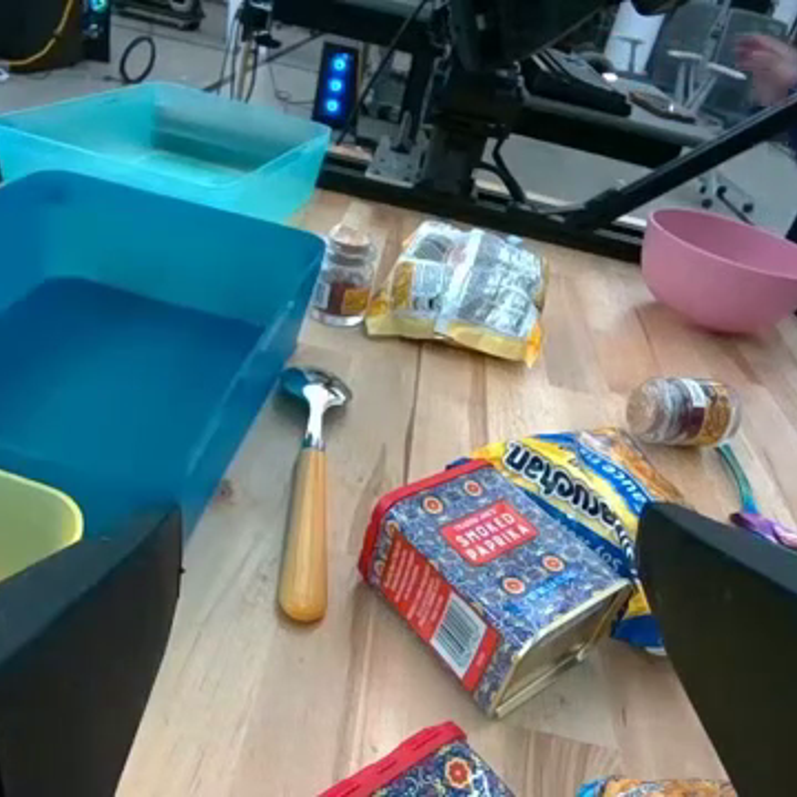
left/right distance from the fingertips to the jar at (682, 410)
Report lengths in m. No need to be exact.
0.18 right
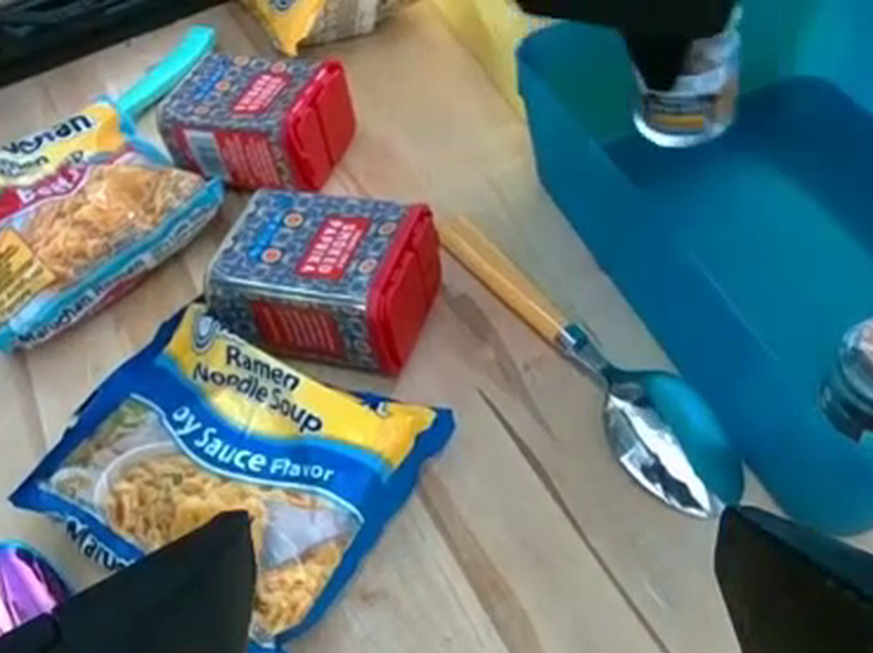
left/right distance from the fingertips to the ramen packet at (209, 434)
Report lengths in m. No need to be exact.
0.09 left
